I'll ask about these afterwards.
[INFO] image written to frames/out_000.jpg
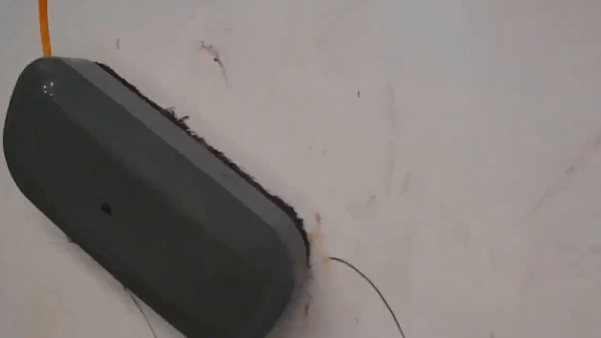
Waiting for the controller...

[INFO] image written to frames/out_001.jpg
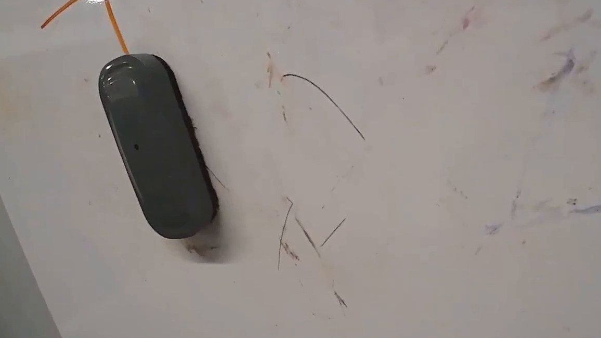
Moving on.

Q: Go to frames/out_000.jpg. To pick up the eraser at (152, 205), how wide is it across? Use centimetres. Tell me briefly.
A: To grasp the eraser at (152, 205), the gripper must open about 5.8 cm.
